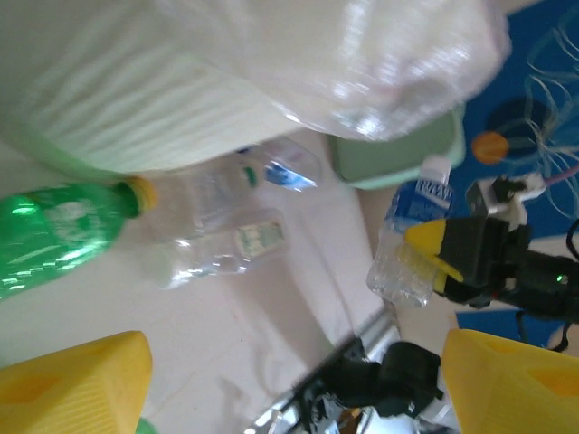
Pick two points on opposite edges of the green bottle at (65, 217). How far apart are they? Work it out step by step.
Physical span ≈ 5.1 cm
Opposite edges: (54, 188), (84, 262)
Apparent span = √((84 − 54)² + (262 − 188)²) = 80 px
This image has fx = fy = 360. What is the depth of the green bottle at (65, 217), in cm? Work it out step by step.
Distance from the camera = focal length × physical span ÷ apparent span = 360 × 5.1 ÷ 80 = 22.9 cm
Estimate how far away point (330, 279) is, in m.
0.593
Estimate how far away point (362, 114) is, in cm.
17.8
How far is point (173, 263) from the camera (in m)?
0.298
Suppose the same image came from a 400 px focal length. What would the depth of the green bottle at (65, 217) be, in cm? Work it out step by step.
Distance from the camera = focal length × physical span ÷ apparent span = 400 × 5.1 ÷ 80 = 25.5 cm
